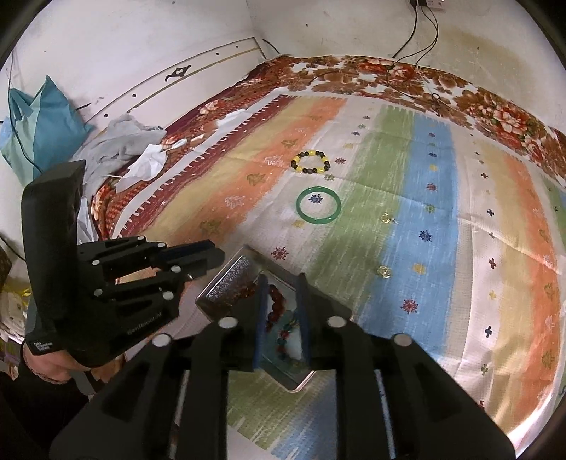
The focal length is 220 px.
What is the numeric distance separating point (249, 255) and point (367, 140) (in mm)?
387

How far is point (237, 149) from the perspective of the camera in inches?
20.20

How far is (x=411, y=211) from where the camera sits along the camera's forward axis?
31.2cm

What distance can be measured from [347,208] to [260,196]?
15.4 cm

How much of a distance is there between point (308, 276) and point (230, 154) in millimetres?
369

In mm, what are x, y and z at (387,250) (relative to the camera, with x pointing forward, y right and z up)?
(283, 148, -31)

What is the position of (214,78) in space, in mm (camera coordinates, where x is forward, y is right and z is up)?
(855, -343, 751)

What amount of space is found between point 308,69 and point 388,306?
1.033 m

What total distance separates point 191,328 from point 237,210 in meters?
0.211

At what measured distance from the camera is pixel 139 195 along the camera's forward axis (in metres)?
0.450

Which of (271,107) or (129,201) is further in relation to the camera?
(271,107)

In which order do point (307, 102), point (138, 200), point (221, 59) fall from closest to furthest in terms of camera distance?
point (138, 200)
point (307, 102)
point (221, 59)

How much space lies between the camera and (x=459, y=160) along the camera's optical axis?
1.191 ft

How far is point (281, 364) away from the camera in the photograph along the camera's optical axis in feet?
0.702

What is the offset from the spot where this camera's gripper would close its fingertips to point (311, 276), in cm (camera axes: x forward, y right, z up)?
(15.0, 3.6, -2.5)

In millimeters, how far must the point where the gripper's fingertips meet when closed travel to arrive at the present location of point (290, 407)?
155

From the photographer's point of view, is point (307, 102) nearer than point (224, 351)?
No

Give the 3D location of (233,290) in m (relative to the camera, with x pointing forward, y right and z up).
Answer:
(0.251, -0.060, -0.074)

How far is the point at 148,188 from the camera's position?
1.527ft

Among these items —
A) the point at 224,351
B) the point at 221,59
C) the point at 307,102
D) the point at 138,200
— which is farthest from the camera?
the point at 221,59

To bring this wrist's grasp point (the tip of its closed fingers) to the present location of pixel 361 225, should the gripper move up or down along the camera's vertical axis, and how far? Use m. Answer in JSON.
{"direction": "up", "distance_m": 0.042}

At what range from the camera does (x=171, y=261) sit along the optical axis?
0.526ft

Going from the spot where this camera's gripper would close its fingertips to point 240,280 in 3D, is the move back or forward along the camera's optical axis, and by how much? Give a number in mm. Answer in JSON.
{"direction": "forward", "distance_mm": 123}

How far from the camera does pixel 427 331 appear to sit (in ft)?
0.634

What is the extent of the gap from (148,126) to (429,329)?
41.53 inches

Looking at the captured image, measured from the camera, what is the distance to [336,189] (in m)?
0.370
